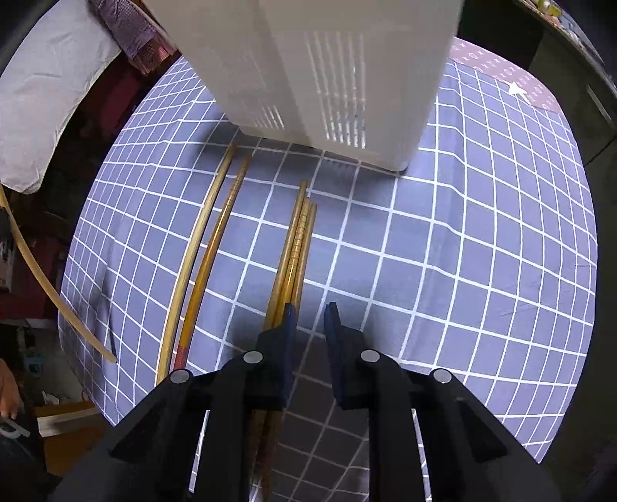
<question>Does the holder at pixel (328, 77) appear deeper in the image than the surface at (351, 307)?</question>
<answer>No</answer>
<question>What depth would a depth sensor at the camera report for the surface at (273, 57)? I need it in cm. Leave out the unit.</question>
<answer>8.0</answer>
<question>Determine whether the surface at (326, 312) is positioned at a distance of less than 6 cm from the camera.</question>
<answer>No</answer>
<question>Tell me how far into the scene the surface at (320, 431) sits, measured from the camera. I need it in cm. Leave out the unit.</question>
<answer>11.8</answer>
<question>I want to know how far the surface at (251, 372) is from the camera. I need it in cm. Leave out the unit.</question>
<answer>7.3</answer>
